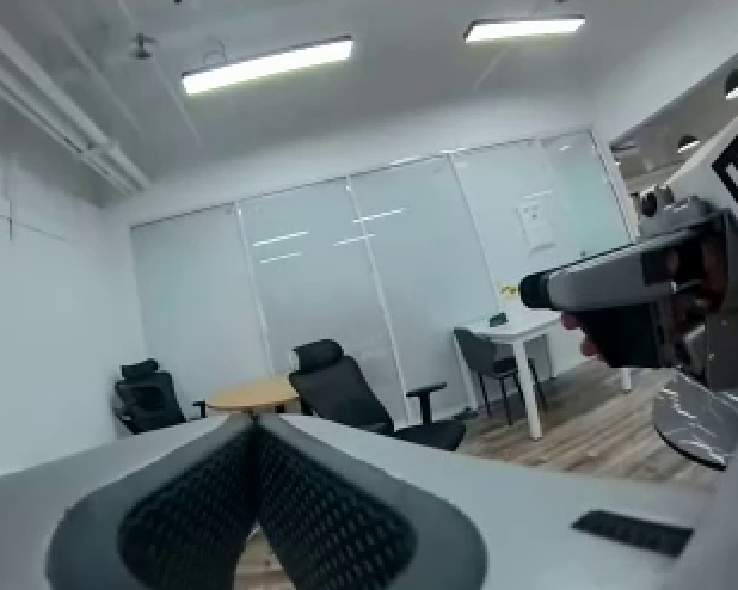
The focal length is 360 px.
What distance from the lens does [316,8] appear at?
2506mm

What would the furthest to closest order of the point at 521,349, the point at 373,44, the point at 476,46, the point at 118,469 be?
1. the point at 476,46
2. the point at 373,44
3. the point at 521,349
4. the point at 118,469

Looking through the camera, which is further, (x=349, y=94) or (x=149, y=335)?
(x=349, y=94)

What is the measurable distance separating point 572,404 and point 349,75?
3675 millimetres

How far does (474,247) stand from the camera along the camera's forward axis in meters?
3.58

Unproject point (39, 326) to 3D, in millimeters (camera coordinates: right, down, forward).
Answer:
(-2041, 275, 1672)

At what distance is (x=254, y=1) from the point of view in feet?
7.28

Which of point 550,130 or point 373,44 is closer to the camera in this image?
point 373,44

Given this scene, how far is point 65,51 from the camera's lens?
1.75 metres

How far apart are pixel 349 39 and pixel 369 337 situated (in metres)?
2.41

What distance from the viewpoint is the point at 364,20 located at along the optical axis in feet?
9.23

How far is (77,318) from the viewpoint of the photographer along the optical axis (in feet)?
7.05

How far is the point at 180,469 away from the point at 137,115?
3870 mm

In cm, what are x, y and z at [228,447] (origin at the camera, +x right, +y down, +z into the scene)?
(-3.6, 4.4, 9.2)

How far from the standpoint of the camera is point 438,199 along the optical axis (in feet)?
11.60

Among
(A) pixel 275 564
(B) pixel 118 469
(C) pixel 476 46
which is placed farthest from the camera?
(C) pixel 476 46

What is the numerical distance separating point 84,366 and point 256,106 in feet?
9.61

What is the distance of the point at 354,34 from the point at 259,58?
4.975 feet

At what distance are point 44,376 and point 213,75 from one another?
229.9cm

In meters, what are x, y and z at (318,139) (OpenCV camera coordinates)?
(-0.439, -1.523, 3.329)

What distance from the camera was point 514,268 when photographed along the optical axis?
3.66 meters

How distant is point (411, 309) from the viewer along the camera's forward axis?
339.7cm

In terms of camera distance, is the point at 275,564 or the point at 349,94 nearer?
the point at 275,564
